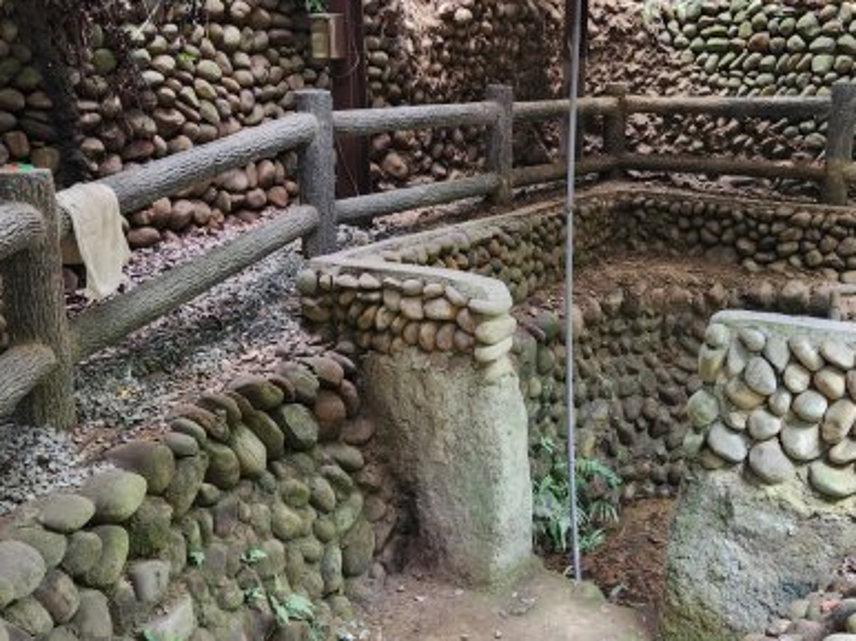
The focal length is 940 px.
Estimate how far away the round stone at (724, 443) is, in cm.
356.6
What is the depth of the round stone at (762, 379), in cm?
348.1
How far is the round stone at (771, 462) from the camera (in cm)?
347.3
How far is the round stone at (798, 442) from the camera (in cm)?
343.6
